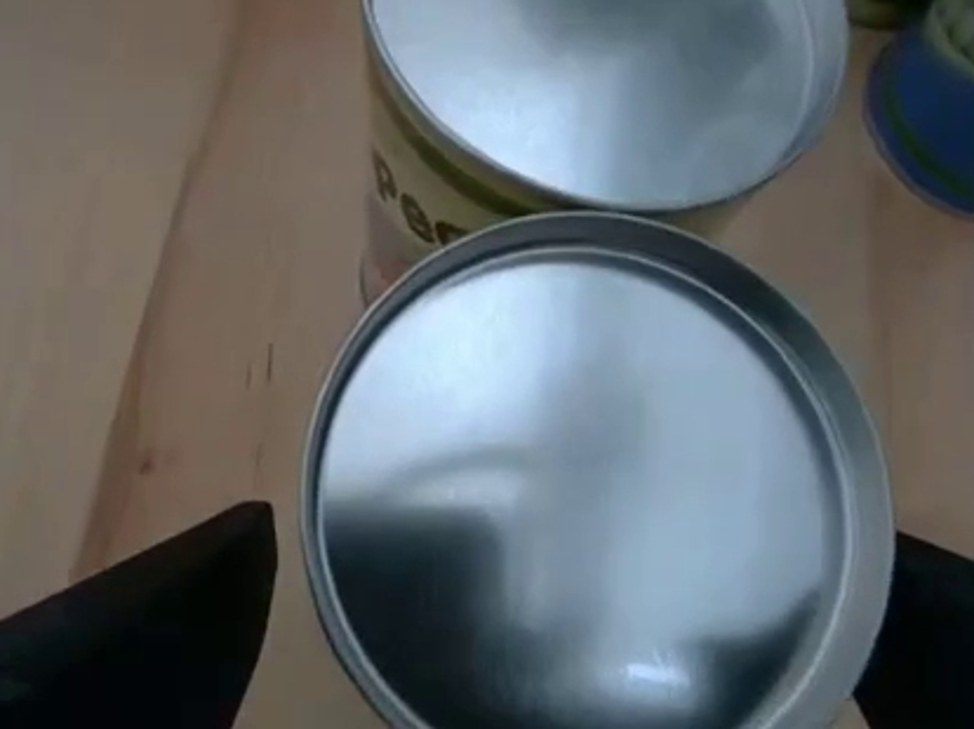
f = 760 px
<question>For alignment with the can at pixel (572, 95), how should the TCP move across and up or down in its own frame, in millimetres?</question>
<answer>right by 1; up by 61</answer>
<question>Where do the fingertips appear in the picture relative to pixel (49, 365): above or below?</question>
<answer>below</answer>
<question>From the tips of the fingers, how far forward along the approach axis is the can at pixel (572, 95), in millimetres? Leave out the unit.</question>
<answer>11</answer>
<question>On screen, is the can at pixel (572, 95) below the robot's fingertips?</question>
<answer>no</answer>
